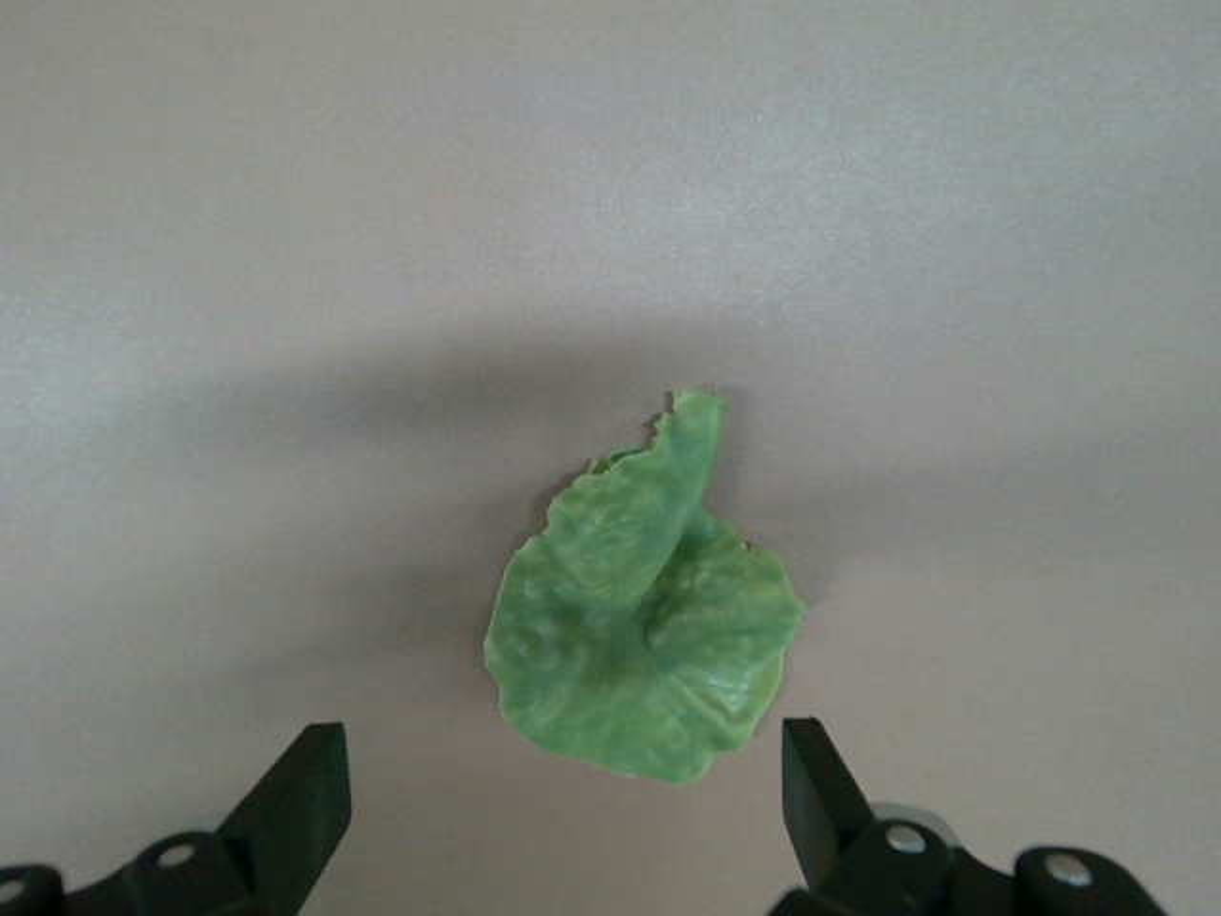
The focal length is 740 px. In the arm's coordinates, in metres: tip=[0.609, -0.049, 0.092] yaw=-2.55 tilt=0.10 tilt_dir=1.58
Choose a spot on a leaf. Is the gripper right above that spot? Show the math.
Leaf: pixel (647, 619)
Going straight down, the gripper lands at: (593, 591)
Gap right in the picture ≈ 0.017 m
Gap up in the picture ≈ -0.015 m
Picture right, in the arm's axes = (cos(yaw), sin(yaw)) = (cos(-2.55), sin(-2.55)) = (-0.830, -0.558)
Picture up, in the arm's axes = (-sin(yaw), cos(yaw)) = (0.558, -0.830)
Move = gap right × picture right + gap up × picture up = 0.017 × (-0.830, -0.558) + (-0.015) × (0.558, -0.830) = (-0.022, 0.003) m
Goal = tip + move = (0.609, -0.049) + (-0.022, 0.003) = (0.587, -0.046) m
Distance to move = √((-0.022)² + 0.003²) = 0.022 m
Lined up (within 0.02 m)? 0.022 ≥ 0.02, so no
